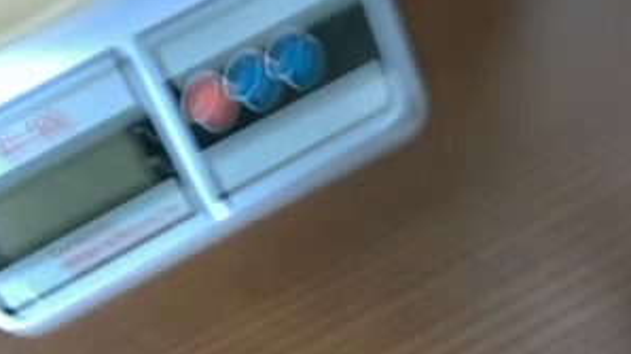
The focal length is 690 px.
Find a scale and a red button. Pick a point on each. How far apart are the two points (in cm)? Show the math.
Scale: at (81, 155), depth: about 20.1 cm
Red button: at (208, 104), depth: about 20.6 cm
Offset across the image: about 4.0 cm
Depth offset = 20.6 - 20.1 = 0.5 cm
Total distance = sqrt(offset across the image^2 + depth offset^2) = sqrt(4.0^2 + 0.5^2) = 4.0 cm
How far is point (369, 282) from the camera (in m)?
0.248
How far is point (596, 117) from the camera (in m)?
0.255
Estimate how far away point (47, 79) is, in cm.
19.3
